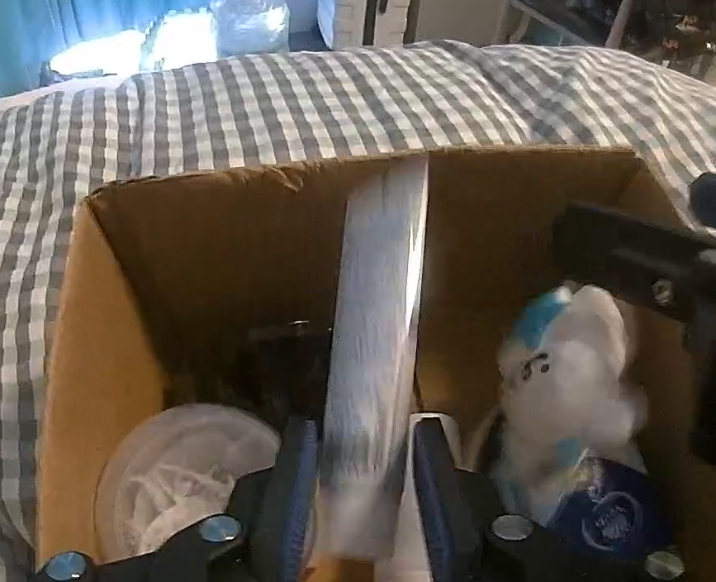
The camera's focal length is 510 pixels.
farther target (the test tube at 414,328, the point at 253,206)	not in view
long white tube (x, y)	376,307
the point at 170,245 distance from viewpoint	17.4 cm
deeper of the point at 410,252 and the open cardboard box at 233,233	the open cardboard box at 233,233
